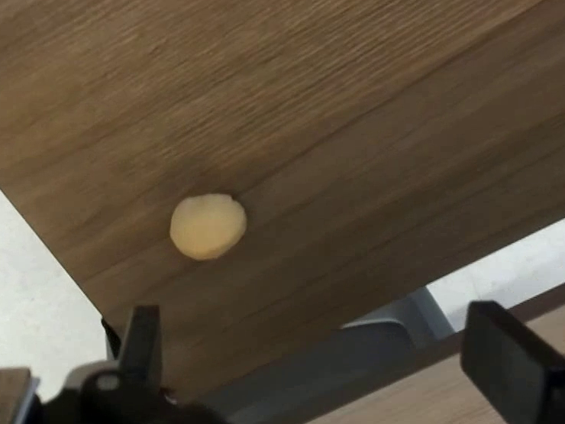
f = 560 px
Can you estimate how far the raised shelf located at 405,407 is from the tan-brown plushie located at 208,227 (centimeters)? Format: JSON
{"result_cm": 16.1}
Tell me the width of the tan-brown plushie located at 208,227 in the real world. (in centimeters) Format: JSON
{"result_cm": 5.2}
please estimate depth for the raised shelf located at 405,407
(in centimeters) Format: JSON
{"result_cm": 32.1}
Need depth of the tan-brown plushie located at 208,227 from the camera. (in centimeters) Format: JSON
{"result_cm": 36.2}
